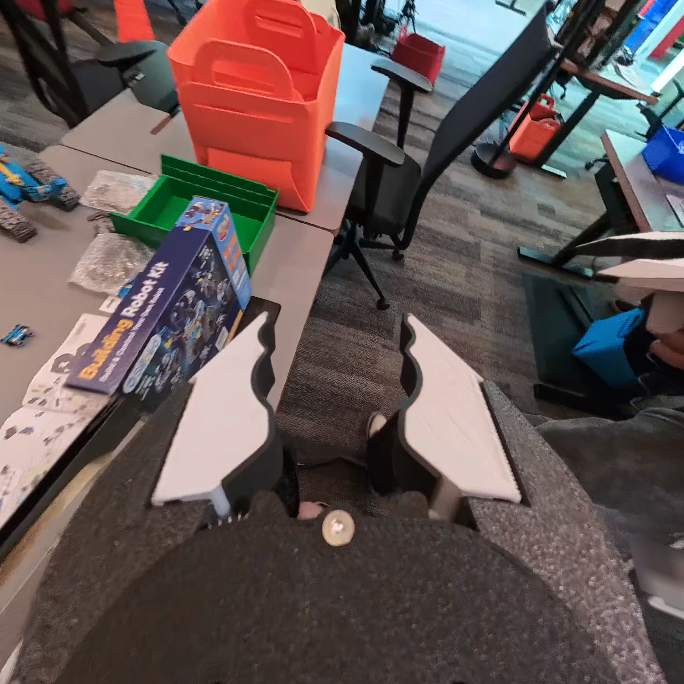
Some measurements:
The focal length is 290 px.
**Question:** Which lies at the greater depth: the surface at x=130, y=83 or the surface at x=663, y=673?
**Answer:** The surface at x=130, y=83, by depth.

**Question:** Work out how far the surface at x=363, y=327 is from the camera's viewpoint. Measure in cm.
**Answer:** It's about 148.2 cm away.

**Question:** Between the surface at x=649, y=71 and the surface at x=594, y=134, which is further from where the shot was taken?
**Answer:** The surface at x=649, y=71 is the more distant one.

**Question:** Range to the surface at x=364, y=225 (cm)?
**Answer:** Its depth is about 104.5 cm.

**Question:** I need the actual distance from the surface at x=649, y=71 to the surface at x=594, y=134, not the on-screen one. Measure in cm.
**Answer:** My estimate is 225.0 cm.

**Question:** Compute the norm of the vector from the surface at x=130, y=83 to the surface at x=363, y=327. Measure in cm.
**Answer:** Roughly 120.0 cm in a straight line.

**Question:** Give me the range from the camera to the surface at x=113, y=476. Measure in cm.
**Answer:** About 6.4 cm.

**Question:** Next, the distance between the surface at x=663, y=673 and the surface at x=113, y=476. Measure in cm.
**Answer:** roughly 47.4 cm

